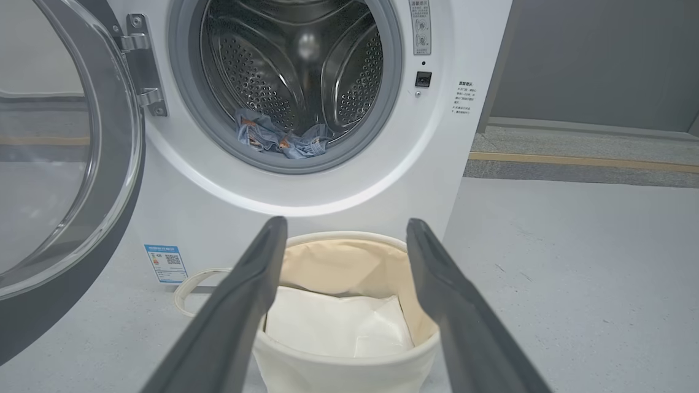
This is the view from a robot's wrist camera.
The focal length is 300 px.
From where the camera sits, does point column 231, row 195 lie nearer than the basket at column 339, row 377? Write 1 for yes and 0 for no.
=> 0
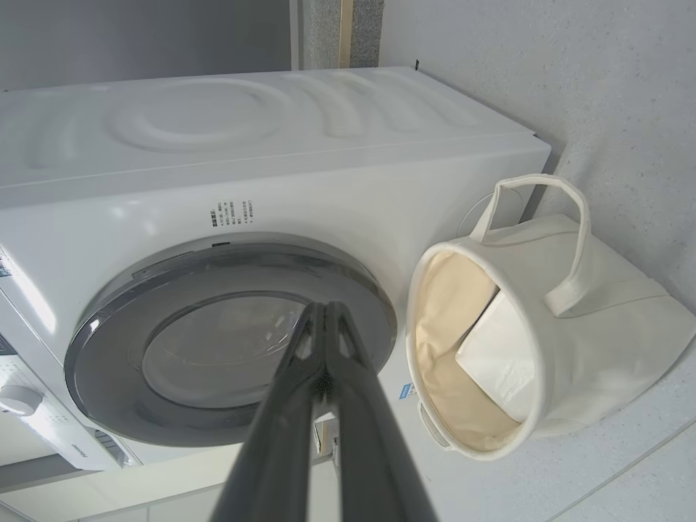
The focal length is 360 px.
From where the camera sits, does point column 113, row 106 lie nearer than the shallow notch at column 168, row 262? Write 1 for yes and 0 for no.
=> 0
